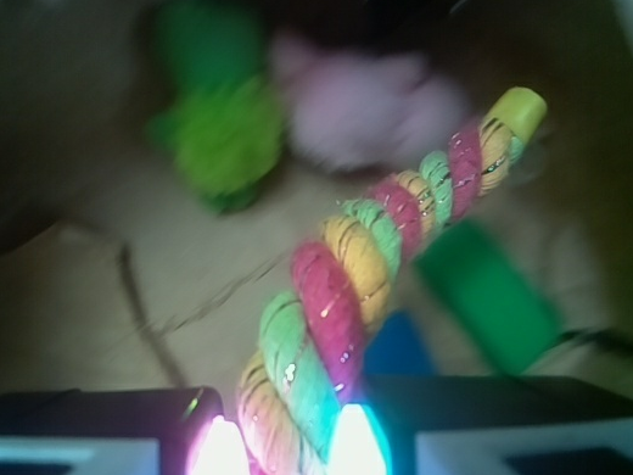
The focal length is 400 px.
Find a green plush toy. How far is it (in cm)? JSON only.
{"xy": [219, 139], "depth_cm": 13.5}
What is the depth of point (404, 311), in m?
0.173
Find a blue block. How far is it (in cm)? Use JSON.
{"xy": [393, 346], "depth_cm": 16.1}
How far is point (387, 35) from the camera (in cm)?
16.9
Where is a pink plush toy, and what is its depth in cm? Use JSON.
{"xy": [369, 96], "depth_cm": 13.0}
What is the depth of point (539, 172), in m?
0.159
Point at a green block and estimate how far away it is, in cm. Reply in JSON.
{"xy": [491, 294], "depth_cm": 15.9}
